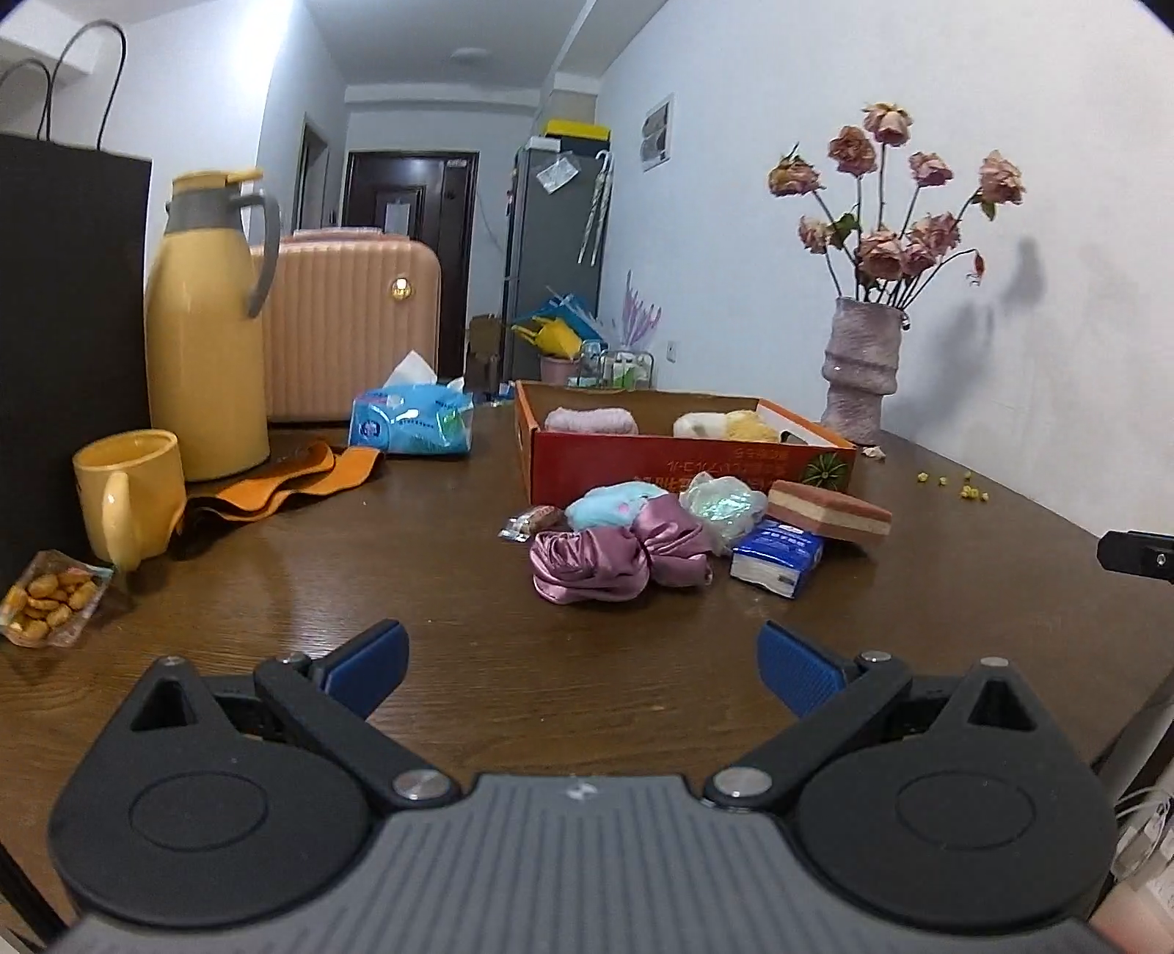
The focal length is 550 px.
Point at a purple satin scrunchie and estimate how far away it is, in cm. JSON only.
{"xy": [609, 564], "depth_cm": 32.4}
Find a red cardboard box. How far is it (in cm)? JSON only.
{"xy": [560, 465], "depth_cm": 45.9}
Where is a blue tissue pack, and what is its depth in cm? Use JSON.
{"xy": [401, 419], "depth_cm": 55.3}
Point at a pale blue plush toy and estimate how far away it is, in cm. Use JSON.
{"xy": [617, 505], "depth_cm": 40.9}
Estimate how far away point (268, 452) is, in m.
0.526
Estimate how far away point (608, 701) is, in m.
0.258
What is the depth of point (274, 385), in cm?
60.8
